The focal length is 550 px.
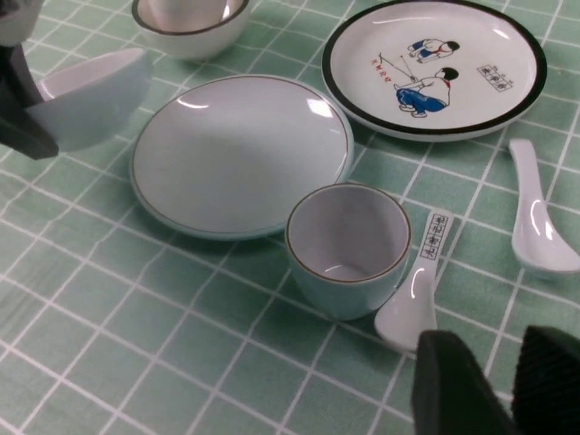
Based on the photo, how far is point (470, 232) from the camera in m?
0.402

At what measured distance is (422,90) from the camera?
49.0 cm

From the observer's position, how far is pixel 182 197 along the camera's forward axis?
1.406 ft

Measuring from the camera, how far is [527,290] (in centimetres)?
37.0

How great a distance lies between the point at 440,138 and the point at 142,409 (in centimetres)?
29.5

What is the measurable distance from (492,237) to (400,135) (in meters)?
0.109

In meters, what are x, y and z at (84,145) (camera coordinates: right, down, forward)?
(-0.149, -0.052, 0.399)

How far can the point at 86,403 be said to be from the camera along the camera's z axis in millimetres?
346

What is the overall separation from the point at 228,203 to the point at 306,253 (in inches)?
3.54

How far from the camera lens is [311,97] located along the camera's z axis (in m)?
0.474

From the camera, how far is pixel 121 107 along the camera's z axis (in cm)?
39.5

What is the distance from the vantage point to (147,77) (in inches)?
16.15

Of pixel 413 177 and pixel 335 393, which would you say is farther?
pixel 413 177

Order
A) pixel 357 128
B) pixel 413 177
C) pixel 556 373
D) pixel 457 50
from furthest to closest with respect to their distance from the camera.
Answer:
pixel 457 50 → pixel 357 128 → pixel 413 177 → pixel 556 373

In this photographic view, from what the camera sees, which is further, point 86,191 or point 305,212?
point 86,191

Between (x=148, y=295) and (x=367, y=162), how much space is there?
0.666ft

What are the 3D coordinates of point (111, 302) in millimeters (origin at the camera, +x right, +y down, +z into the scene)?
(-127, 61, 390)

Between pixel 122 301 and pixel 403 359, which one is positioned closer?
pixel 403 359

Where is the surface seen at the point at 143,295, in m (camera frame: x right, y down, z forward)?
(-0.105, 0.056, 0.391)

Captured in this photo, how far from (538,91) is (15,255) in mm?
435

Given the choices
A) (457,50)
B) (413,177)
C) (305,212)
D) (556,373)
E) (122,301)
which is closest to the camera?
(556,373)

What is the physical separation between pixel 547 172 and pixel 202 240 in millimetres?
272

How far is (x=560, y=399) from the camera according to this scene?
96 millimetres
